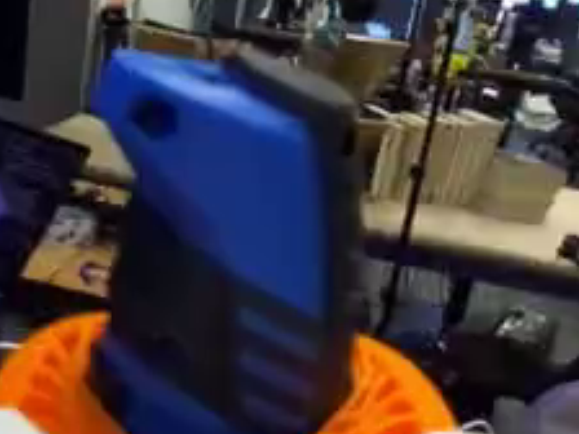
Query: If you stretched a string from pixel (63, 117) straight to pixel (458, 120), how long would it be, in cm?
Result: about 134 centimeters
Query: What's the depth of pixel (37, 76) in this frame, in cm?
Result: about 310 centimeters
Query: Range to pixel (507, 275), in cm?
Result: about 217 centimeters
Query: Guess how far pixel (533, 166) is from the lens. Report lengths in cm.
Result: about 247 centimeters
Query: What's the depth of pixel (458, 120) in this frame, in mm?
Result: about 2493 millimeters
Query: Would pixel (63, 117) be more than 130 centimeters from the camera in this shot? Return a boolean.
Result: true
